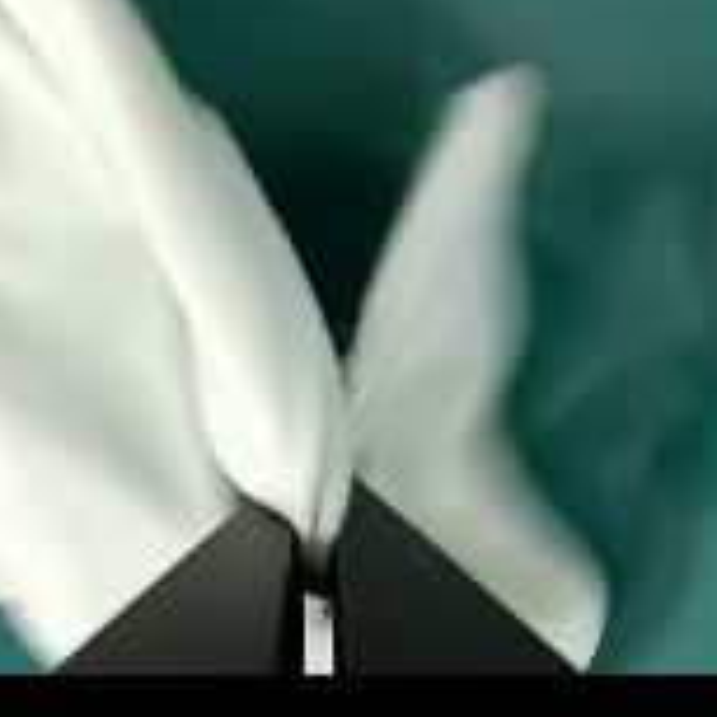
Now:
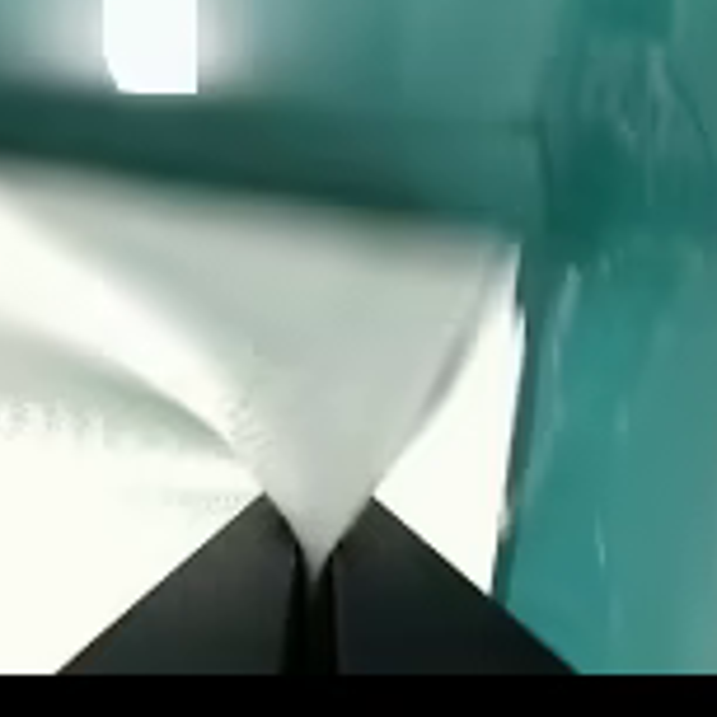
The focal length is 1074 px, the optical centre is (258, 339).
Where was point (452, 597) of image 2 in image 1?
on the gripper
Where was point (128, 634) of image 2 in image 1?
on the gripper
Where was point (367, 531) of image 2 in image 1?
on the gripper
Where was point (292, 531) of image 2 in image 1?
on the gripper
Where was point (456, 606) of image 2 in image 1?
on the gripper
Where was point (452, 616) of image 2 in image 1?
on the gripper
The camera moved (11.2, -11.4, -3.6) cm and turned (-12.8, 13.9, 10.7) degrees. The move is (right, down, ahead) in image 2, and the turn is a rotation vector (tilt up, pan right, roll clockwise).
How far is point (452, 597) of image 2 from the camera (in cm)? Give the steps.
In image 1: it moves with the camera, so can't triangulate
Depth by eye: about 11.9 cm
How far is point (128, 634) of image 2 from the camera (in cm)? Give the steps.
In image 1: it moves with the camera, so can't triangulate
Depth by eye: about 11.1 cm
